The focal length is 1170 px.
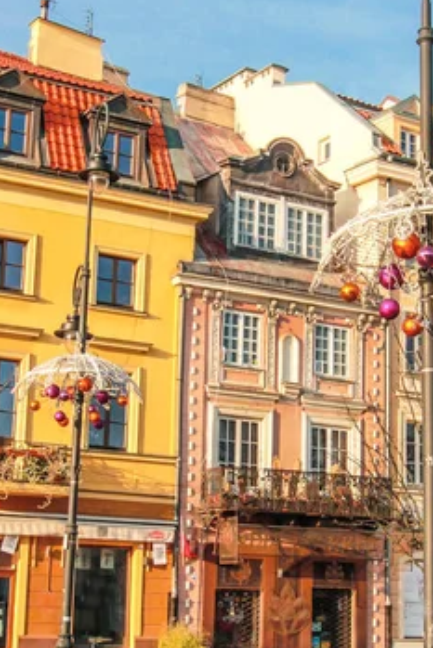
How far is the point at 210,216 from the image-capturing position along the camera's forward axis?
3060 centimetres

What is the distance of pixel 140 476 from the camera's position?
88.3 ft

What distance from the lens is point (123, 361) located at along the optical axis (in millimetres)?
27430

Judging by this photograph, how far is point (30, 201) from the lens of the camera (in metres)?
27.2

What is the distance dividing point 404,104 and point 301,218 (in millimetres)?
5676

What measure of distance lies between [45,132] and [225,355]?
6.78 m

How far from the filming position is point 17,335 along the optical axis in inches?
1034

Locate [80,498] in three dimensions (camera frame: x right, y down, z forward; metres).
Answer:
(-3.01, 3.87, 26.02)

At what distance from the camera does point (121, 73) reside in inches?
1376

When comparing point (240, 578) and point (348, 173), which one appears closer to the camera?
point (240, 578)

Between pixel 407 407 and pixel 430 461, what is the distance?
23.1m

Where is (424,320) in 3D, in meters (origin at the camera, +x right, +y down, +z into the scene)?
(1.55, -0.03, 8.72)

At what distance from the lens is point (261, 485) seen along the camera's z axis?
27768 mm

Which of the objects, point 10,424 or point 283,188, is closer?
point 10,424

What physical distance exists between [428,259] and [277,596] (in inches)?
802

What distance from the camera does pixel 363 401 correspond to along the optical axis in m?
30.1

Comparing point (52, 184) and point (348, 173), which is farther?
point (348, 173)

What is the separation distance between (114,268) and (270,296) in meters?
3.99

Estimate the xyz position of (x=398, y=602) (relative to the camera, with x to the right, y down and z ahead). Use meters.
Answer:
(4.61, 7.05, 29.27)

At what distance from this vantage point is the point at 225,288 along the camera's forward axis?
1131 inches

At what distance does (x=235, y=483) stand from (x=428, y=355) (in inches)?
744
